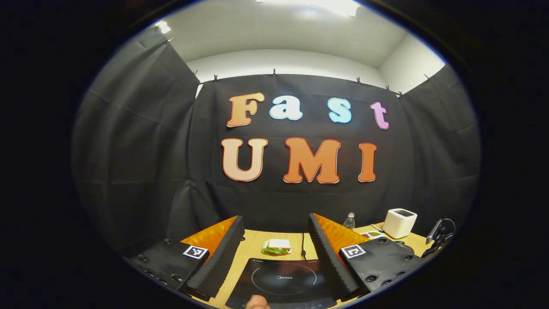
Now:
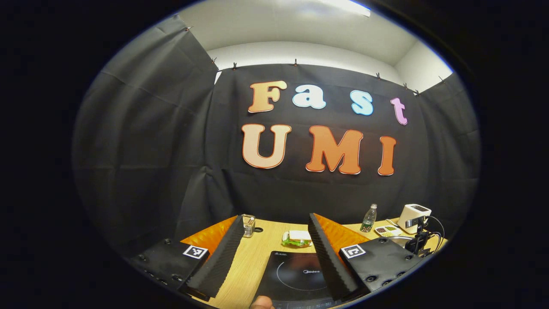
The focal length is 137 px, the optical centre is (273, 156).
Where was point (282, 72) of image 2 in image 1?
[261, 83]
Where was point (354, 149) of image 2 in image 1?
[332, 158]
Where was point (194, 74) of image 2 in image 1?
[176, 90]
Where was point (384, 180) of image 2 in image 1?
[365, 187]
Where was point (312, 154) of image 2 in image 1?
[289, 166]
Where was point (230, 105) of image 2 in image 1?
[211, 119]
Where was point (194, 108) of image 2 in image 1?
[176, 124]
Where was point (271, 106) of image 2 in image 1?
[248, 120]
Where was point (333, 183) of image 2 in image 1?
[312, 193]
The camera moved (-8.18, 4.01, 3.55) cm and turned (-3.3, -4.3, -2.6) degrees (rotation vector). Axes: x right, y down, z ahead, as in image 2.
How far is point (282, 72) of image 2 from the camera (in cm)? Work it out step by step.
In image 1: (261, 83)
Lens distortion: too large to triangulate
Depth ≈ 101.3 cm
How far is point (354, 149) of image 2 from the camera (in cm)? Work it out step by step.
In image 1: (332, 158)
Lens distortion: too large to triangulate
Depth ≈ 80.7 cm
